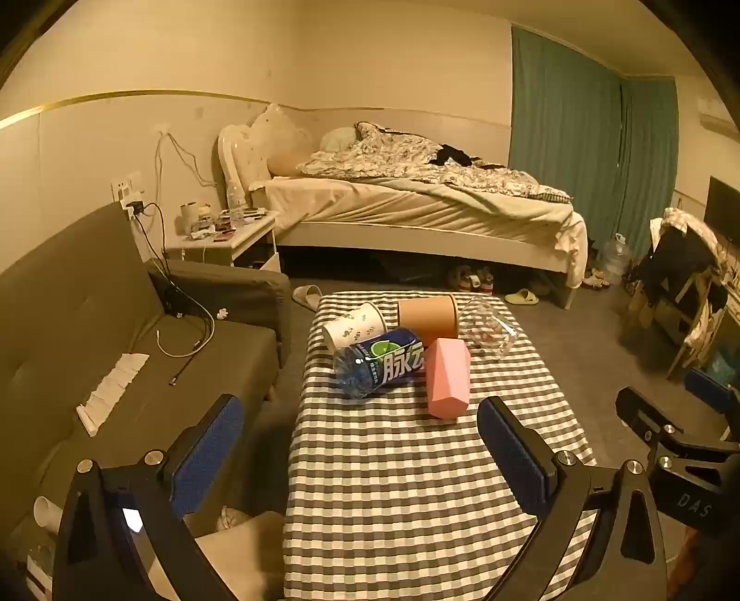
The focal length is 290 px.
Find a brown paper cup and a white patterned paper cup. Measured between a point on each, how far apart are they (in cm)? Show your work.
Brown paper cup: at (428, 318), depth ≈ 41.4 cm
White patterned paper cup: at (354, 324), depth ≈ 41.0 cm
Gap in the image plane ≈ 11.0 cm
Depth gap = 41.4 - 41.0 = 0.4 cm
Distance = √(gap in the image plane² + depth gap²) = √(11.0² + 0.4²) = 11.0 cm
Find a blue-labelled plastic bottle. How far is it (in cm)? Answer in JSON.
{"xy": [379, 363], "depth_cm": 34.8}
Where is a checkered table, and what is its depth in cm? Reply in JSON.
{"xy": [416, 486], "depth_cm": 26.9}
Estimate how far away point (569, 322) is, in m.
1.394
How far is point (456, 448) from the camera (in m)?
0.307
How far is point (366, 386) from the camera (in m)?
0.347
